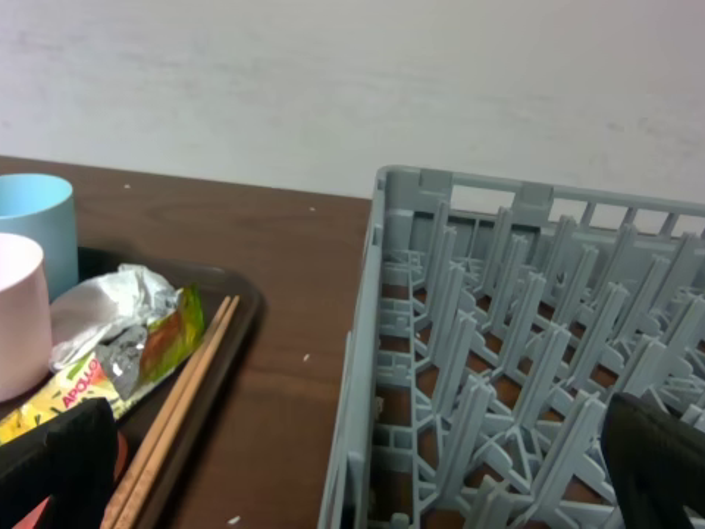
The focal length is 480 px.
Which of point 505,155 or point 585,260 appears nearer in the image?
point 585,260

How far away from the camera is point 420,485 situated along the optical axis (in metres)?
0.253

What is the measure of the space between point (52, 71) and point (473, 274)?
1.765 ft

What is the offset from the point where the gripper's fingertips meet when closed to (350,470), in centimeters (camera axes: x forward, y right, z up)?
(7.0, -0.2, -3.7)

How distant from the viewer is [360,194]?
613 millimetres

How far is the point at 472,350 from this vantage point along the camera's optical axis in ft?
1.194

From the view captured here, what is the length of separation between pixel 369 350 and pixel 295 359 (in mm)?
150

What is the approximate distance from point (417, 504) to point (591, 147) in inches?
19.03

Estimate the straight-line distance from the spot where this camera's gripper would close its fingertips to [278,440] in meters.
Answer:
0.211

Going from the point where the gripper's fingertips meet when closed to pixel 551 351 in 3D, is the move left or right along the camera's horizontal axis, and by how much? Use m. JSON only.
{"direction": "right", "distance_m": 0.118}

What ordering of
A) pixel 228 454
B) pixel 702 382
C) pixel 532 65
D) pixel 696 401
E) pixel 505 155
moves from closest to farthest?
pixel 228 454
pixel 696 401
pixel 702 382
pixel 532 65
pixel 505 155

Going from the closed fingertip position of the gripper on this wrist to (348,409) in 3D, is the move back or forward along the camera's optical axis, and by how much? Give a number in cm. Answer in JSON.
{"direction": "forward", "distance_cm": 8.8}

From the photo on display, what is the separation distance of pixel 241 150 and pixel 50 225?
0.297 meters

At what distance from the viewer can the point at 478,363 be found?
35.3cm

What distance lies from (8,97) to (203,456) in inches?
21.82

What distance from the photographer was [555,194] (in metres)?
0.424

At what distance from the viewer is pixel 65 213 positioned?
343mm

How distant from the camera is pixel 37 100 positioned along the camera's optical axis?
0.583m

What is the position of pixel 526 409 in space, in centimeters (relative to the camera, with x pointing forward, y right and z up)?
(29.7, 11.0, -9.1)

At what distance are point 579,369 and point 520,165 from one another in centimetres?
31.7

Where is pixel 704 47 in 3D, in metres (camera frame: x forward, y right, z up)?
(0.500, 0.379, 0.234)

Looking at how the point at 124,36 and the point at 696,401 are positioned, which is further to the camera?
the point at 124,36

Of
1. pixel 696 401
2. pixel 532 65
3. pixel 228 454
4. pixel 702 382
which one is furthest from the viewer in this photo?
pixel 532 65

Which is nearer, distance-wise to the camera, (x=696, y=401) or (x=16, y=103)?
(x=696, y=401)

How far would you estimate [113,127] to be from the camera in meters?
0.593

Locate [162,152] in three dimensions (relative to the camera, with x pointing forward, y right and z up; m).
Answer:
(0.604, -0.240, 0.142)

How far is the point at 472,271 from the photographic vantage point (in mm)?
444
